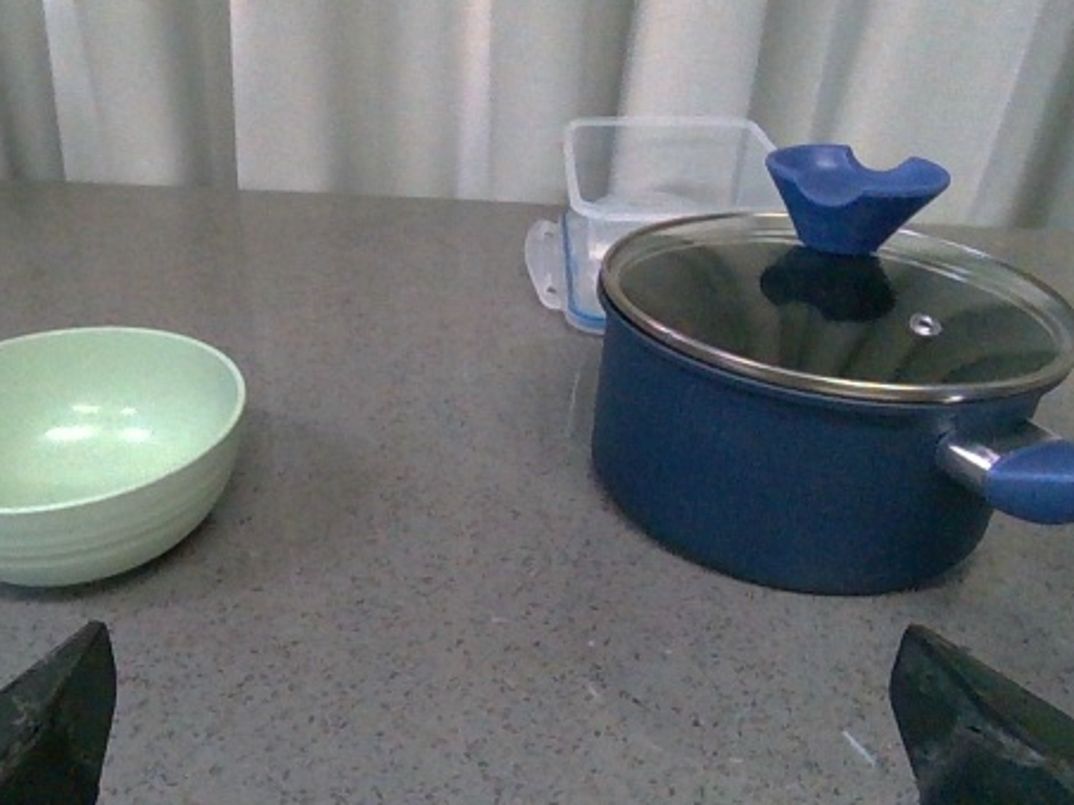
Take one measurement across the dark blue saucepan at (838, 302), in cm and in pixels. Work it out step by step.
Actual span ≈ 17.1 cm
Edge pixels: (797, 148), (914, 586)
Span in pixels = √((914 − 797)² + (586 − 148)²) = 453 px
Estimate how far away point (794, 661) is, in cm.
32.0
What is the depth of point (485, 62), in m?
0.713
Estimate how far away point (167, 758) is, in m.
0.284
